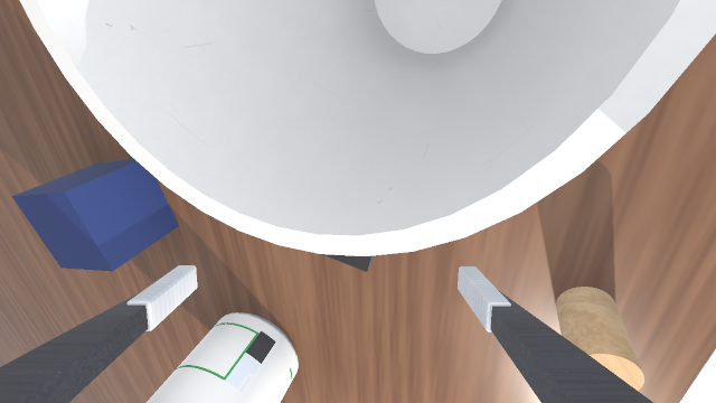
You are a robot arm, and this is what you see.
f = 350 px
> The cylinder seen at (599, 331) is less than 300 millimetres from camera, true? (Y/N)
Y.
> Is pixel (656, 10) nearer to the camera than the block seen at (99, 215), or the other way round?
Pixel (656, 10).
> How far does the camera sit from pixel (295, 297)?
215 millimetres.
> Checking: how far is the block seen at (99, 215) from pixel (570, 228)?
220 millimetres.
> between pixel (41, 256) and pixel (248, 45) which is further from camera
Pixel (41, 256).
> Judge whether pixel (464, 262) lies more than 71 millimetres away from the camera. (Y/N)
Y.
> Would pixel (488, 339) be farther from the viewpoint than pixel (570, 228)? (Y/N)
Y.
> From the cylinder seen at (599, 331), how far is pixel (656, 10)?
137 millimetres.
